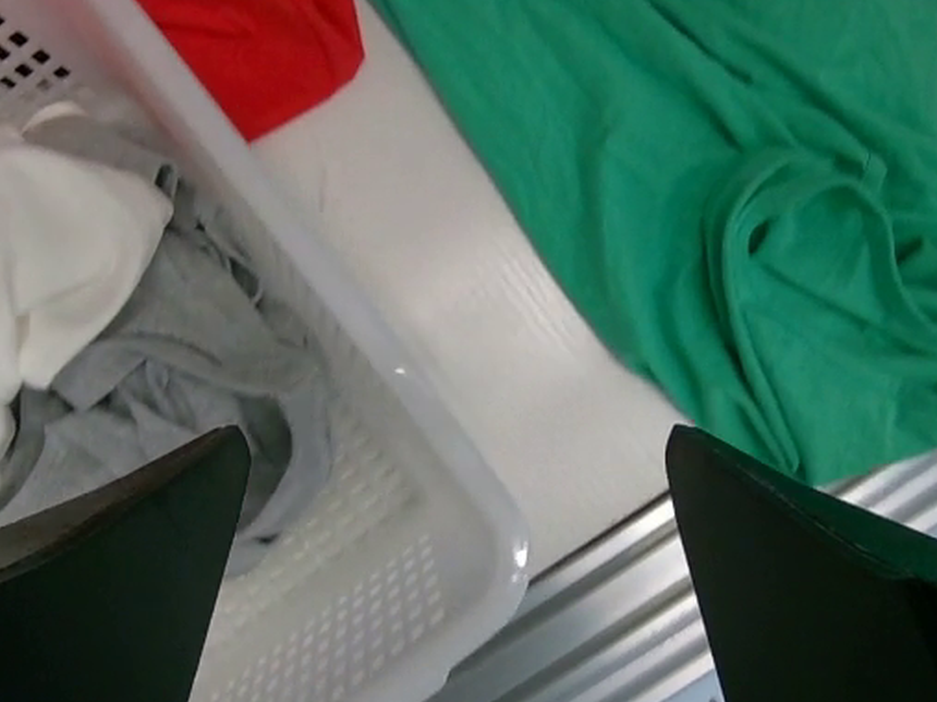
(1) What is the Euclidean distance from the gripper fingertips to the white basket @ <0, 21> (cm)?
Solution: 30 cm.
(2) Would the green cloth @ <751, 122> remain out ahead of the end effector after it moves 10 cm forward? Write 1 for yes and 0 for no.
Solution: 1
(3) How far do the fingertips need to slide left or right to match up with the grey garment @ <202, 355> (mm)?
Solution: Left: 112 mm.
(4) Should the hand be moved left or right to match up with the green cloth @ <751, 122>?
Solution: Right.
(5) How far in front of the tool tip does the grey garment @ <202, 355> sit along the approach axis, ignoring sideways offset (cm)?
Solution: 12 cm.
